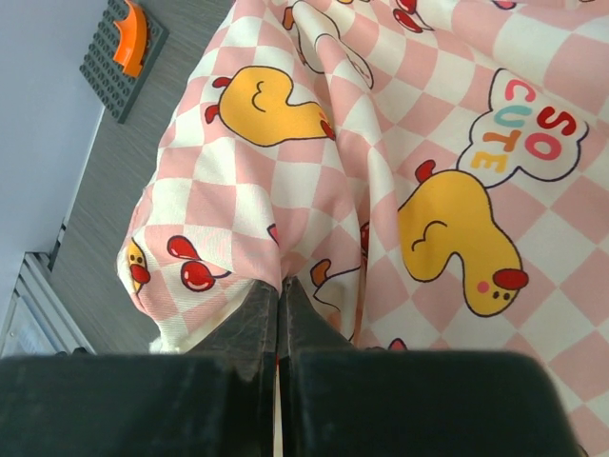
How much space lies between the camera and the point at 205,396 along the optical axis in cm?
3.4

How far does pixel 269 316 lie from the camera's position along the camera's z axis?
0.100m

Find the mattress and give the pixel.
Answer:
(480, 209)

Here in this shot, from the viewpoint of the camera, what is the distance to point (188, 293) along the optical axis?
5.37 inches

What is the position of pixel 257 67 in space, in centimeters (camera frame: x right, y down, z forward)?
(-1.9, -6.5, 16.6)

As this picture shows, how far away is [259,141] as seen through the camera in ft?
0.500

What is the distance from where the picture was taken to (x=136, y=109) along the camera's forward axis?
49.6cm

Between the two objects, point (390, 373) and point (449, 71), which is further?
point (449, 71)

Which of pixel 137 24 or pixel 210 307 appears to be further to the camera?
pixel 137 24

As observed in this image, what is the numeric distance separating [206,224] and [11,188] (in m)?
0.603

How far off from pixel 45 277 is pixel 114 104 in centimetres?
30.4

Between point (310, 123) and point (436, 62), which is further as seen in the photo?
point (436, 62)

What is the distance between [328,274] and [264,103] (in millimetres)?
71

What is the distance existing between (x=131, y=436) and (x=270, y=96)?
148mm

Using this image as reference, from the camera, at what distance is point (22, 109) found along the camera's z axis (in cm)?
53.7

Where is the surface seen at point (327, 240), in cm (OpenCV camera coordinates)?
(0.8, 0.4, 14.7)

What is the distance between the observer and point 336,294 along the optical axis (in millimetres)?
148

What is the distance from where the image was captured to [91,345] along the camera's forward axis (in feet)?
1.755
